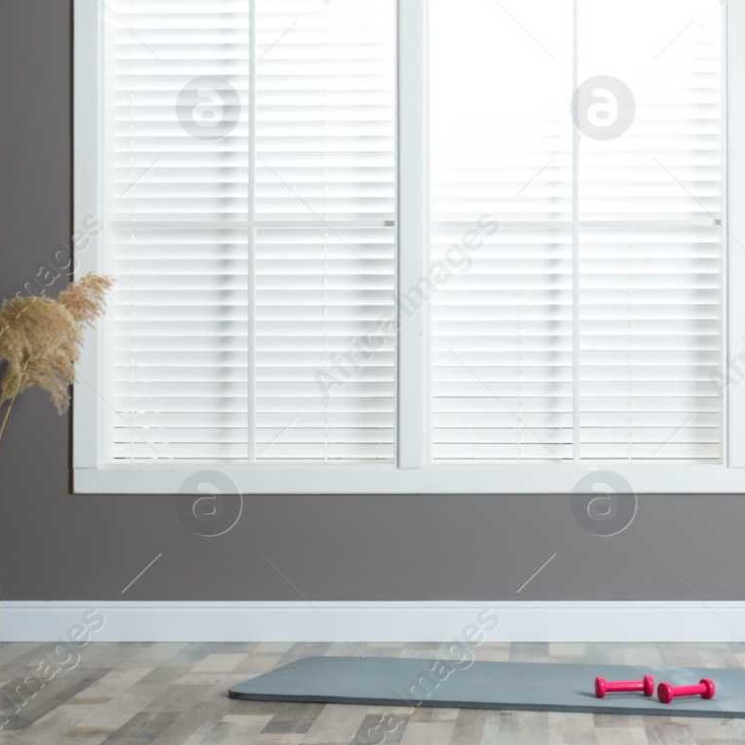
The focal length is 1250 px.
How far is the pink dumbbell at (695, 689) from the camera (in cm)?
326.2
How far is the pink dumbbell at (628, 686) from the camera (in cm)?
330.7
